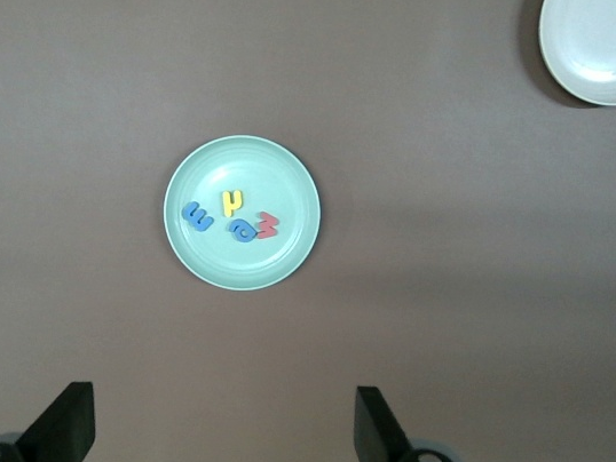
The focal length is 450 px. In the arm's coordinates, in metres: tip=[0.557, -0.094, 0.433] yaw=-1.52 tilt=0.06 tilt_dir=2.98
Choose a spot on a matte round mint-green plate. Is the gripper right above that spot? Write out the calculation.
Matte round mint-green plate: at (233, 246)
Spot straight below the gripper: (250, 238)
Offset right in the image ≈ -0.023 m
Offset up in the image ≈ -0.011 m
Image right, in the arm's axes = (cos(yaw), sin(yaw)) = (cos(-1.52), sin(-1.52)) = (0.051, -0.999)
Image up, in the arm's axes = (-sin(yaw), cos(yaw)) = (0.999, 0.051)
Move = offset right × image right + offset up × image up = -0.023 × (0.051, -0.999) + (-0.011) × (0.999, 0.051) = (-0.012, 0.022) m
Target = tip + move = (0.557, -0.094) + (-0.012, 0.022) = (0.545, -0.072) m
Distance to move = √((-0.012)² + 0.022²) = 0.025 m
Lined up (within 0.02 m)? 0.025 ≥ 0.02, so no
